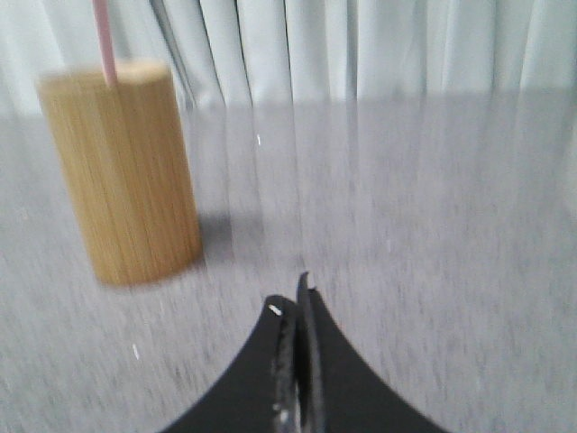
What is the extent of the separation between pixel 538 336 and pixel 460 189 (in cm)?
19.0

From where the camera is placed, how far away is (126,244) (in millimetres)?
291

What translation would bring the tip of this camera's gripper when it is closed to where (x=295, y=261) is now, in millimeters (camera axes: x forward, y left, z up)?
(202, -4, -8)

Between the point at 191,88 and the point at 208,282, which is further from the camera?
the point at 191,88

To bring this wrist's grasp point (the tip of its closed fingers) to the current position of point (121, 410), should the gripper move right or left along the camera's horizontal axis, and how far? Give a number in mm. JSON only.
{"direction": "left", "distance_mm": 81}

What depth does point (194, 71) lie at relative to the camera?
75.4 centimetres

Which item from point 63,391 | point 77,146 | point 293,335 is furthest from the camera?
point 77,146

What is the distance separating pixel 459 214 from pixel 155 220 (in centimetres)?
23.7

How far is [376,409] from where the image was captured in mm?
66

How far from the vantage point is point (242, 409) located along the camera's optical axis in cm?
6.6

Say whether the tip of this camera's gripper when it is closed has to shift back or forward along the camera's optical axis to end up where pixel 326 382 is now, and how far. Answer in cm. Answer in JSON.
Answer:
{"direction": "back", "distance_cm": 4.3}

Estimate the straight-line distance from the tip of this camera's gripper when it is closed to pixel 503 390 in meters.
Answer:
0.141

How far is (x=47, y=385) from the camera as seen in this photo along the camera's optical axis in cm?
23.0

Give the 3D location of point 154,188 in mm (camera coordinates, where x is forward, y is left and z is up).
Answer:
(284, 84, 11)

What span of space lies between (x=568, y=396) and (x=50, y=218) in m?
0.413

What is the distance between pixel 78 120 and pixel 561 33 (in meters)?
0.700

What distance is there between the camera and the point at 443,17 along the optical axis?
26.88 inches

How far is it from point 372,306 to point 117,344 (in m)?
0.149

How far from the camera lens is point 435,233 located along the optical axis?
13.25 inches

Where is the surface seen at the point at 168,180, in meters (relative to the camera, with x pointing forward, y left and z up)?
(0.290, 0.077, 0.016)

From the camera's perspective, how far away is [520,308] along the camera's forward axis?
0.832ft

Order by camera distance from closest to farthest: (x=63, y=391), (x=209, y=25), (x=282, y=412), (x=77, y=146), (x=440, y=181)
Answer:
(x=282, y=412), (x=63, y=391), (x=77, y=146), (x=440, y=181), (x=209, y=25)

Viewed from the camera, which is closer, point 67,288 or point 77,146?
point 77,146

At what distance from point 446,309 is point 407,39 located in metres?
0.558

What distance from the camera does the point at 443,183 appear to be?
417mm

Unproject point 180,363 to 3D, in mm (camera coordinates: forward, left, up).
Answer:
(236, 55, -83)

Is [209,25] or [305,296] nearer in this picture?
[305,296]
